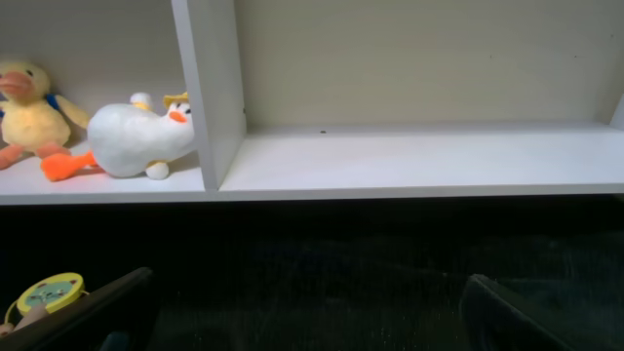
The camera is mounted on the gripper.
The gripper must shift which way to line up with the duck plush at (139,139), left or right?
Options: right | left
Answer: left
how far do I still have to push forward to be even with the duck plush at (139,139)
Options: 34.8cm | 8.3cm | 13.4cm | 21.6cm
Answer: 21.6cm
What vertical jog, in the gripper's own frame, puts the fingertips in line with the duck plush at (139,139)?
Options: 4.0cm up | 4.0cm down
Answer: 4.0cm down
